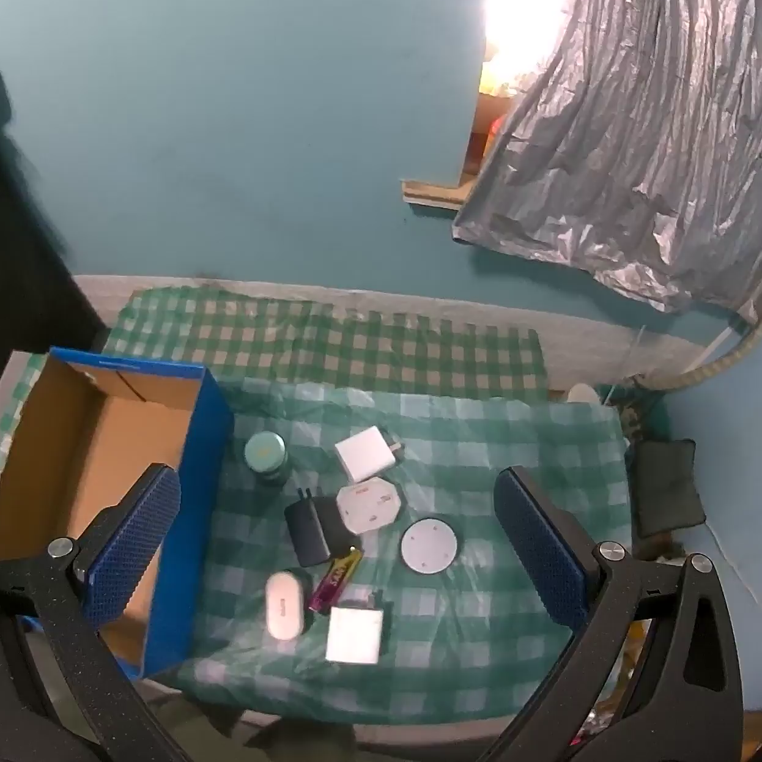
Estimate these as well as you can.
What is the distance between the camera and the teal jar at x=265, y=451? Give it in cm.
Close to 35.6 centimeters.

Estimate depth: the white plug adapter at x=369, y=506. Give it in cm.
That's 36.4 centimeters.

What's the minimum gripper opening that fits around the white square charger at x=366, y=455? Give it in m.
I'd estimate 0.053 meters.

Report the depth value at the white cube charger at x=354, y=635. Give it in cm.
Its depth is about 28.7 centimeters.

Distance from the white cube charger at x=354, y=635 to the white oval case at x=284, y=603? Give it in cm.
That's roughly 7.4 centimeters.

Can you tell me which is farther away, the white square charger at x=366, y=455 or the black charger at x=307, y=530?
The white square charger is more distant.

